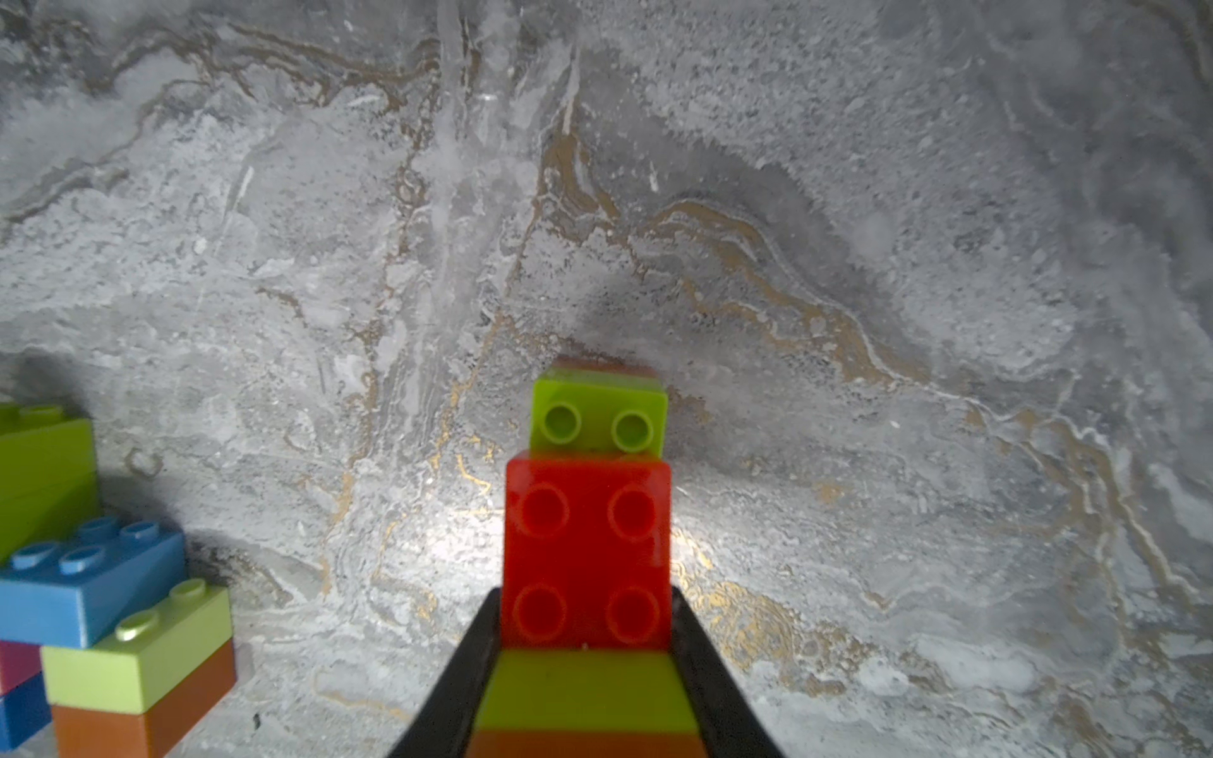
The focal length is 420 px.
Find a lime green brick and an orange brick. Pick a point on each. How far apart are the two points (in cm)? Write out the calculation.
Lime green brick: at (115, 677), depth ≈ 12.7 cm
Orange brick: at (90, 733), depth ≈ 13.1 cm
Difference in the image plane ≈ 2.2 cm
Depth difference = 13.1 - 12.7 = 0.4 cm
Straight-line distance = sqrt(difference in the image plane^2 + depth difference^2) = sqrt(2.2^2 + 0.4^2) = 2.2 cm
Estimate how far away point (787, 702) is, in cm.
14.7
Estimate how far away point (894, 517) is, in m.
0.136
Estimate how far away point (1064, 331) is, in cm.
12.5
